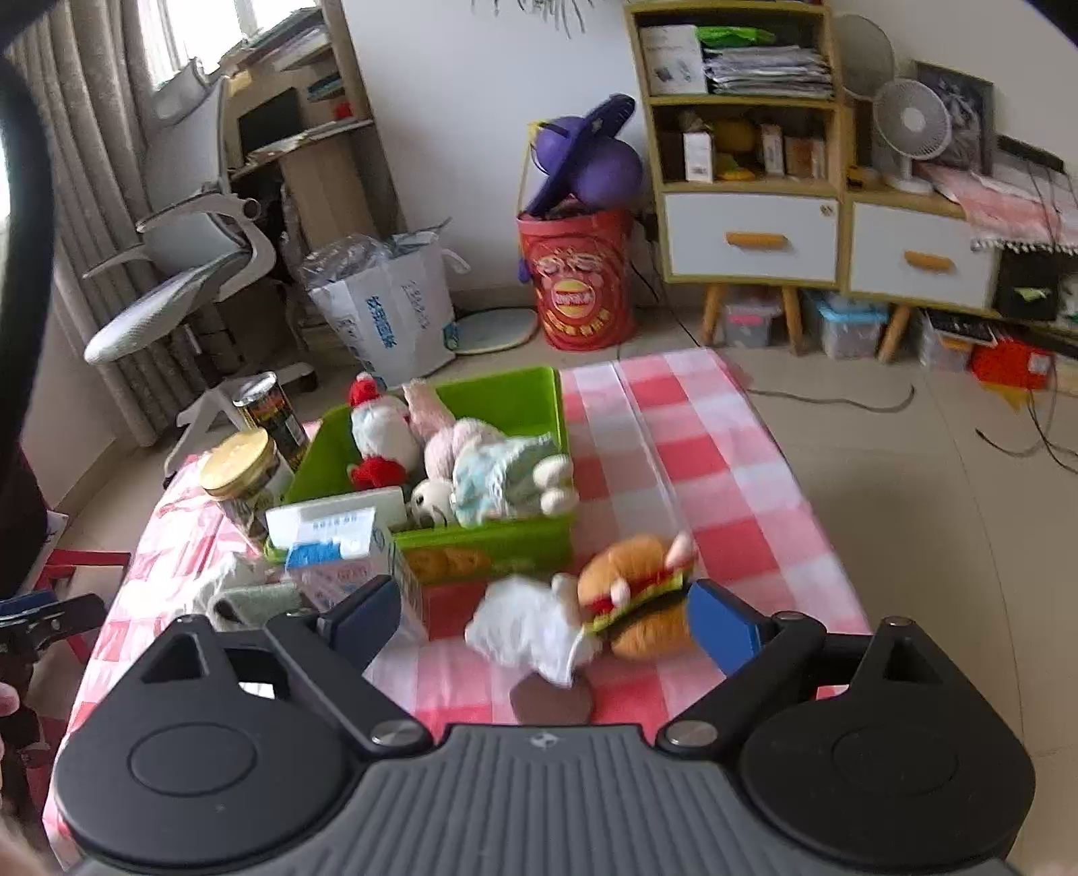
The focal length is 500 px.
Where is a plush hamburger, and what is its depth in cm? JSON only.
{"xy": [630, 591], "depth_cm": 27.0}
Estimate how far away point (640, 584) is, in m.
0.272
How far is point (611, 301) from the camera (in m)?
1.140
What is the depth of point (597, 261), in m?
1.068
